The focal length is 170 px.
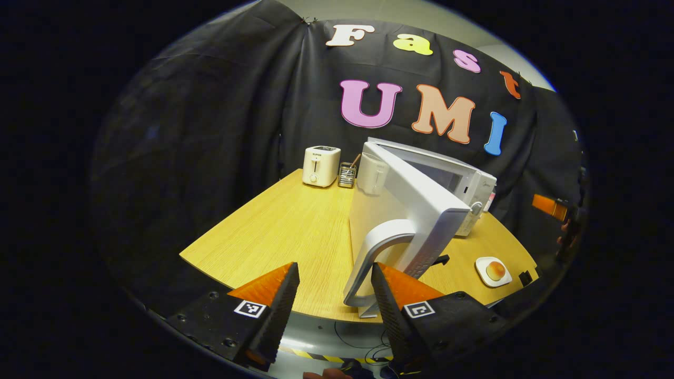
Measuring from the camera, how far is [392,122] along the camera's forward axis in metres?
0.706

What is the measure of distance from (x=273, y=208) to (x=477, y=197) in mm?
589

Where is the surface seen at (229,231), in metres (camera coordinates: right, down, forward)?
(-0.246, 0.103, 0.320)

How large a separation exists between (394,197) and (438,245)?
3.02 inches

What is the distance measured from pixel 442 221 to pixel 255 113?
0.793m

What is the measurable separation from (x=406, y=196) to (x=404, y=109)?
0.735 m

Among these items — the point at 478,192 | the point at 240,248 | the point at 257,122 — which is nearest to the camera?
the point at 240,248

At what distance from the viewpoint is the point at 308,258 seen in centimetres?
30.3

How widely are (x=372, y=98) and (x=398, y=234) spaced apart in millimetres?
799

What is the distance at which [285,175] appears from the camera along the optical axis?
0.907 metres

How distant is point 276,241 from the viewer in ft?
1.088

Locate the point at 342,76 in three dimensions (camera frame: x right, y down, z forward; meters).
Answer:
(0.027, -0.673, 0.666)

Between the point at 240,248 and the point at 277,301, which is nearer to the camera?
the point at 277,301

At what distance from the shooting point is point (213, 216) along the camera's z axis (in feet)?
1.671

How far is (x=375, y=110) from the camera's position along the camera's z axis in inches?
27.69

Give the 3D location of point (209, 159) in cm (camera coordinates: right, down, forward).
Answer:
(-43.9, -13.0, 44.9)

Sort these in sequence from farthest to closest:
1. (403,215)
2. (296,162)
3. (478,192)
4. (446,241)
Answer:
1. (296,162)
2. (478,192)
3. (403,215)
4. (446,241)

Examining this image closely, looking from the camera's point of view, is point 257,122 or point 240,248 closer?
point 240,248

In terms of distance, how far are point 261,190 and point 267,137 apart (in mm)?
304

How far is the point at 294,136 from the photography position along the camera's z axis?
2.709ft

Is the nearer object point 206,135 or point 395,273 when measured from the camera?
point 395,273

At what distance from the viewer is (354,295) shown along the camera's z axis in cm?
16.2

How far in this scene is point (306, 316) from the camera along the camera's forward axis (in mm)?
184
